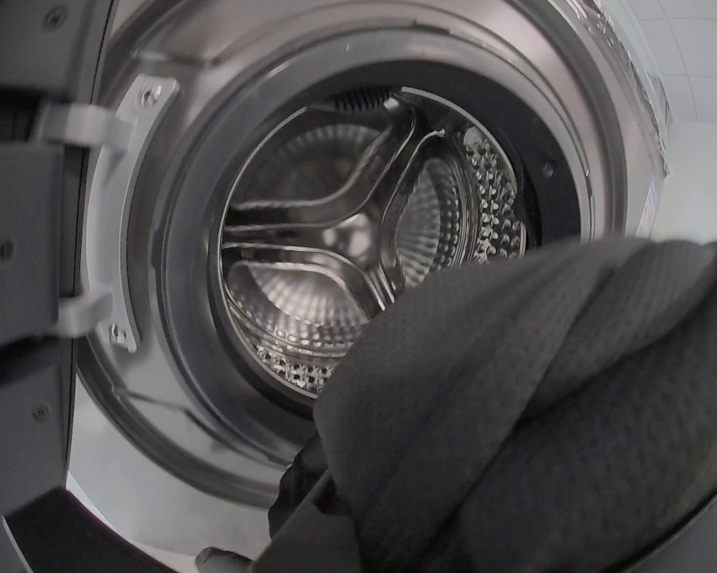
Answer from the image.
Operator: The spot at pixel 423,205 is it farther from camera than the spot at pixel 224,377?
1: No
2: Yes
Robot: 2
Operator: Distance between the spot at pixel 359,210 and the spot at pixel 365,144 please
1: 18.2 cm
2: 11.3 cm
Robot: 2
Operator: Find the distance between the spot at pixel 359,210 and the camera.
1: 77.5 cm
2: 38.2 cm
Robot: 2
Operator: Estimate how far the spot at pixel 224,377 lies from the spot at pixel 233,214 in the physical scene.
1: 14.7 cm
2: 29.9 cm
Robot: 2
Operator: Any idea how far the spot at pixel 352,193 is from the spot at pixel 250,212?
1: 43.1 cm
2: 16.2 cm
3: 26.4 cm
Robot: 2
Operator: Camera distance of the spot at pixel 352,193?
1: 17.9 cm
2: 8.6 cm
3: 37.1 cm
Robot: 3
